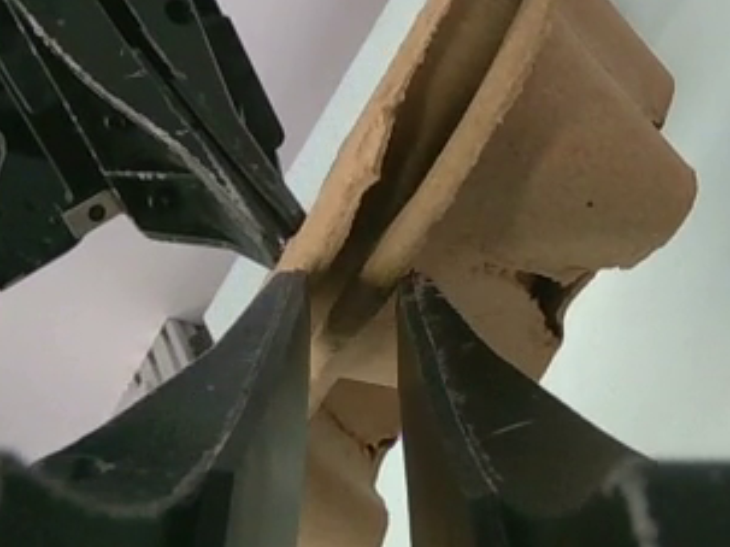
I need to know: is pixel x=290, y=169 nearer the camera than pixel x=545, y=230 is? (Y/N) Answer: N
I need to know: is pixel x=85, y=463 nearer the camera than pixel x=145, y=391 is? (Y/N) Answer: Y
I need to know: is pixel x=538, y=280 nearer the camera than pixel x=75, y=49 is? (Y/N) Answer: Y
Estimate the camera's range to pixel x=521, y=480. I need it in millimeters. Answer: 73 mm
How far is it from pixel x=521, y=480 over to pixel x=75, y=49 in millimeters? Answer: 228 mm
